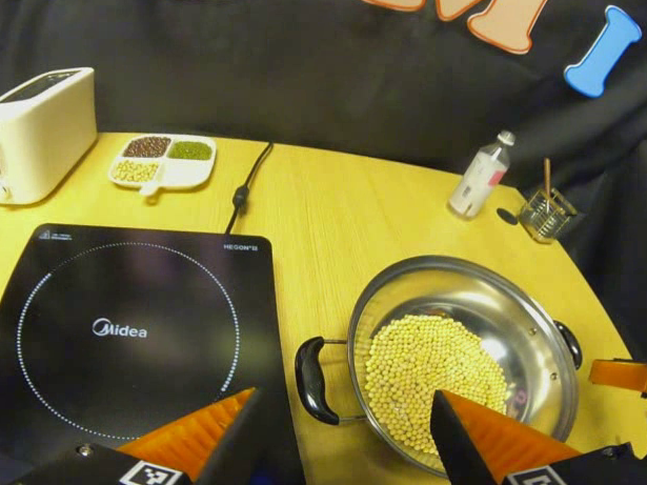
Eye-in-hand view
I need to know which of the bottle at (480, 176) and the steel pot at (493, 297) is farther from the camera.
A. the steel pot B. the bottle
B.
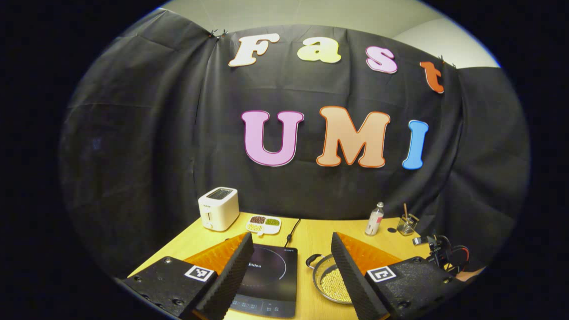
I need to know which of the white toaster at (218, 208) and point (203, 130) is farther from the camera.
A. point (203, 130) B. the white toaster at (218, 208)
A.
